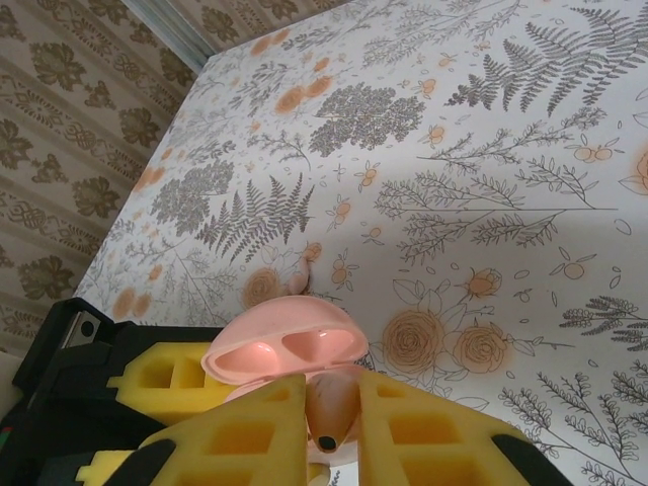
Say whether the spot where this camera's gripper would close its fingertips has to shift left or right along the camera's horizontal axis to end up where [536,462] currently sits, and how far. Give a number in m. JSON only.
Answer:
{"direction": "right", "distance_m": 0.029}

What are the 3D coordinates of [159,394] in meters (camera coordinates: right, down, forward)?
(-0.051, 0.046, 0.120)

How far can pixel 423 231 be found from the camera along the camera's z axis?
276mm

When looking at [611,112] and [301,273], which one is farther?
[301,273]

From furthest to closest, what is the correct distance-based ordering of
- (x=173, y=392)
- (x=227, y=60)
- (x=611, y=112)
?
1. (x=227, y=60)
2. (x=611, y=112)
3. (x=173, y=392)

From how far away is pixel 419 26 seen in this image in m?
0.388

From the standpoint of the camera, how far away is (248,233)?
1.267 ft

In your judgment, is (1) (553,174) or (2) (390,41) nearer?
(1) (553,174)

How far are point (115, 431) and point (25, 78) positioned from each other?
61.9cm

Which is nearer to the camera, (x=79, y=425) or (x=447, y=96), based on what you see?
(x=79, y=425)

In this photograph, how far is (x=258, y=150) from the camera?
44.8 cm

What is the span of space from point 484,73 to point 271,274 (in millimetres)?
239

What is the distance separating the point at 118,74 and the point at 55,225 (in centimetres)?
26.4

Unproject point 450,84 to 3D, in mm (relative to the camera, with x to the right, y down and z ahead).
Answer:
(103, -132, 328)

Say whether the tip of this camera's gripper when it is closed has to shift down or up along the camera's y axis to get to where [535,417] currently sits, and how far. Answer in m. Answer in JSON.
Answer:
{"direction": "down", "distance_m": 0.050}

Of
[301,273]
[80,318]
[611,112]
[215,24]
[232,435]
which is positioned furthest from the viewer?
[215,24]

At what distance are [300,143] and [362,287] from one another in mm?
192

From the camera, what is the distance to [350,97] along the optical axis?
1.302 ft

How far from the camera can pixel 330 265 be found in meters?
0.308

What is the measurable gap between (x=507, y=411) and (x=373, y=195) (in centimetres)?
18.0

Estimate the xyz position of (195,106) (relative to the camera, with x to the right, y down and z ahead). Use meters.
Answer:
(-0.204, -0.212, 0.614)

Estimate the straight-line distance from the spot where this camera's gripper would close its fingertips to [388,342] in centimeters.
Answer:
16.6

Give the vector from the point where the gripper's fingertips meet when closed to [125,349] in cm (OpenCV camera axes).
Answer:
(-6.7, -0.1, 3.5)

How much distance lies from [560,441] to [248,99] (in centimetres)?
49.1

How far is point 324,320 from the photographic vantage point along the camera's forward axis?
0.332ft

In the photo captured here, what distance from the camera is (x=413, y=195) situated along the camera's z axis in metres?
0.295

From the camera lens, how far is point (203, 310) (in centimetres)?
37.1
